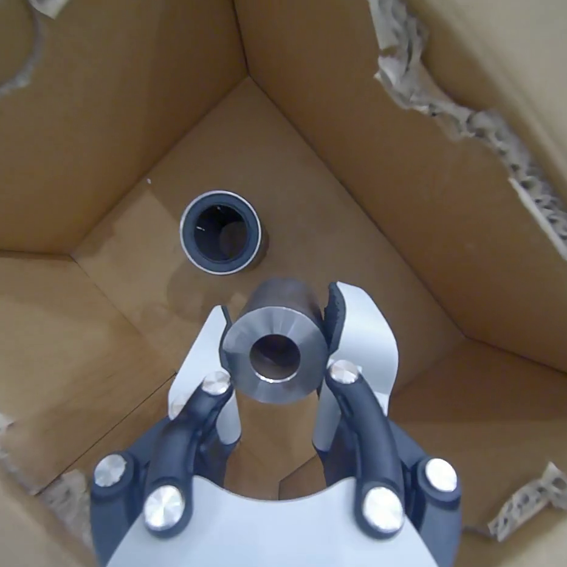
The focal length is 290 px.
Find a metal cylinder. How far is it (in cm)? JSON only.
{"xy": [276, 353], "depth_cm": 10.6}
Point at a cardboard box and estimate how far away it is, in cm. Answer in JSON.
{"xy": [494, 188], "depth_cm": 10.4}
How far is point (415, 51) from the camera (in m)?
0.093
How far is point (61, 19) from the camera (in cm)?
10.5
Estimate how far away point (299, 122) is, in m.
0.216
